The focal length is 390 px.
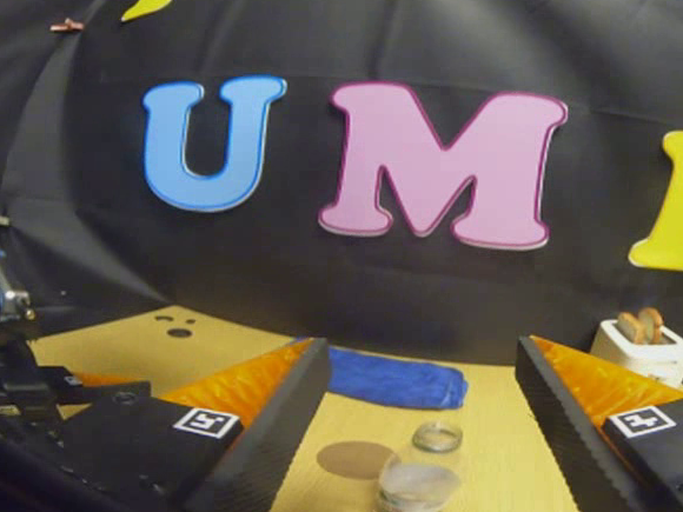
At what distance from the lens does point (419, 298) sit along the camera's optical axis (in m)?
0.738

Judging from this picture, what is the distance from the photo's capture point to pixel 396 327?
2.526ft

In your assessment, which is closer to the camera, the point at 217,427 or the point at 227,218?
the point at 217,427

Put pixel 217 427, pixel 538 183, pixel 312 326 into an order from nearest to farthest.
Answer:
pixel 217 427 → pixel 538 183 → pixel 312 326

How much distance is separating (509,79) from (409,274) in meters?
0.454

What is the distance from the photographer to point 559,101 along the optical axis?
55.1 centimetres

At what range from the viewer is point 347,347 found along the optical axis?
81.9 centimetres

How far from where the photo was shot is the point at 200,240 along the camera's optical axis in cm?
83.6

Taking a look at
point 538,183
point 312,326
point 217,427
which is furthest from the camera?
point 312,326

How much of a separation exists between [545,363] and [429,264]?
608mm

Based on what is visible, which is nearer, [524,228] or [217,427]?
[217,427]

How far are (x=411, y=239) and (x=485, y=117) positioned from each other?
288 mm

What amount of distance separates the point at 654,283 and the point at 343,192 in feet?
2.147

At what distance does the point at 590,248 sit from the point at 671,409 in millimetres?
667

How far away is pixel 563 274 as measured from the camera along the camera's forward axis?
2.094ft

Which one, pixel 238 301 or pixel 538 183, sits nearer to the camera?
pixel 538 183

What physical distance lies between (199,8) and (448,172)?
0.712 metres

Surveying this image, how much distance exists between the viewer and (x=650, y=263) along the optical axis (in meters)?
0.573

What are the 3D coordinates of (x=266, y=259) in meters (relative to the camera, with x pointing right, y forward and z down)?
(-0.160, 0.815, 0.009)

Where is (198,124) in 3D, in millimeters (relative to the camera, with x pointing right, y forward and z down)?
(-317, 748, -309)

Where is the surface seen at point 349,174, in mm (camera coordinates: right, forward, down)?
(12, 706, -171)

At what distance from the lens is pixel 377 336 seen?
78.8 cm

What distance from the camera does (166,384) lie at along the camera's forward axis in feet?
2.120
